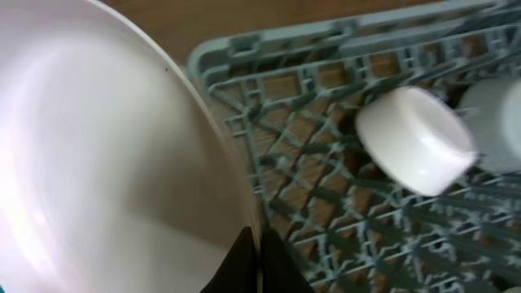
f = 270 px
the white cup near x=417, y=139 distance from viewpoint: 230 mm.
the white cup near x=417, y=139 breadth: 103 mm.
